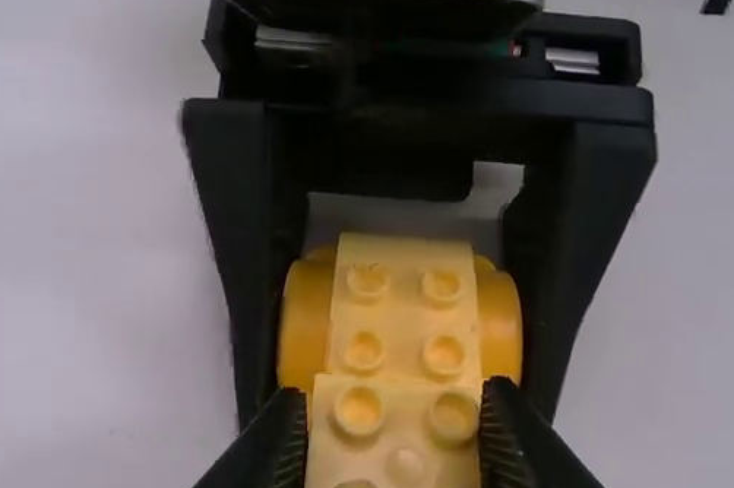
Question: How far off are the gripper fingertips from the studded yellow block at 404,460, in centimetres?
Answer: It measures 1.0 cm.

